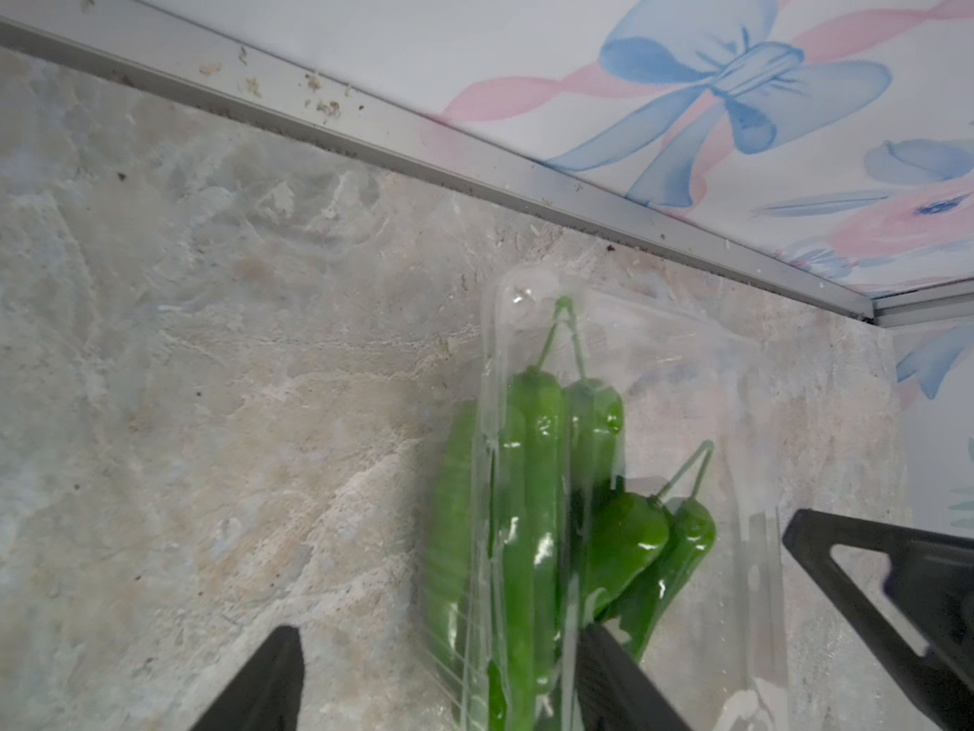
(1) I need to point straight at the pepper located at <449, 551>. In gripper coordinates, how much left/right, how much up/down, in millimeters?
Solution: right: 3, then down: 36
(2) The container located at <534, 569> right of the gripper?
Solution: yes
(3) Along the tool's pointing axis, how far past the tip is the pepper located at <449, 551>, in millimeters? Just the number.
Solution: 56
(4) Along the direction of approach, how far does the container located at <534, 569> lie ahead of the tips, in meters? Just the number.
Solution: 0.041
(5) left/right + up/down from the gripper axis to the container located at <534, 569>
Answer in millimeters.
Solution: right: 28, then down: 27
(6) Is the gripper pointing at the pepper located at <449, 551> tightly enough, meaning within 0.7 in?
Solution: no
